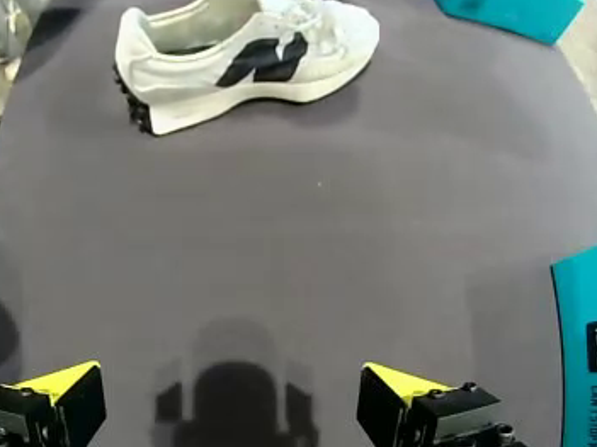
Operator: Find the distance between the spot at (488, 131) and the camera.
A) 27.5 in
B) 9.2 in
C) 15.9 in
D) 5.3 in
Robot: C)
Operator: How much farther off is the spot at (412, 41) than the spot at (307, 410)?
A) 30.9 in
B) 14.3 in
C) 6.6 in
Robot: C)
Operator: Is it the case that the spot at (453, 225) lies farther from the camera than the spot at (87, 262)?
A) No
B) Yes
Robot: B)
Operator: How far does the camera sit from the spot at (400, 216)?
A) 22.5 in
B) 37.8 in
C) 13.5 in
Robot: C)
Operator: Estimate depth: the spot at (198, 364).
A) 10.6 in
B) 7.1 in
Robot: A)
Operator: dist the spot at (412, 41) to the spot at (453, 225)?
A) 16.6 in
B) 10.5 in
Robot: B)
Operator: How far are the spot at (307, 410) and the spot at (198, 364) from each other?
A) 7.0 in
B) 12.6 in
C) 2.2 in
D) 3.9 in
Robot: D)
